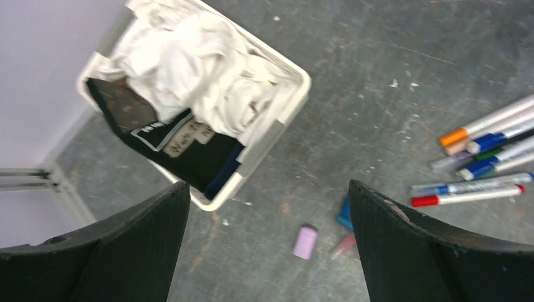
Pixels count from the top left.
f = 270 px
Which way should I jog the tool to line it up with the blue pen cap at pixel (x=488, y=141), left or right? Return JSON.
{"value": "right"}
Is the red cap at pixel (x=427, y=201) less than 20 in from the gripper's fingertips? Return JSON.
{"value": true}
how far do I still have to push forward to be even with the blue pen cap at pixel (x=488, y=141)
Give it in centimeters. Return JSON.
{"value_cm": 13.0}
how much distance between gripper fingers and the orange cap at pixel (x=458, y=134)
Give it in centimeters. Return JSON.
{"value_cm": 30.5}
